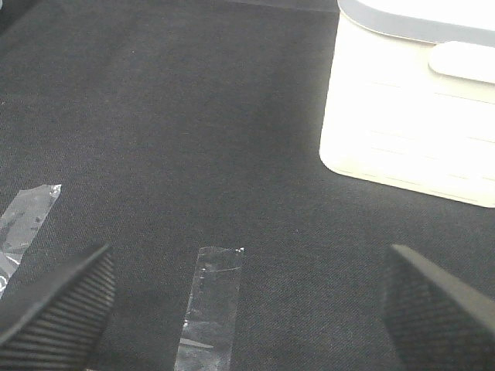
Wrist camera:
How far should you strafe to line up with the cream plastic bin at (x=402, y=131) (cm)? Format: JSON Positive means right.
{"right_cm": 13.5}

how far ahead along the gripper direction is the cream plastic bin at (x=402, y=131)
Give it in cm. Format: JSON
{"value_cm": 21.5}

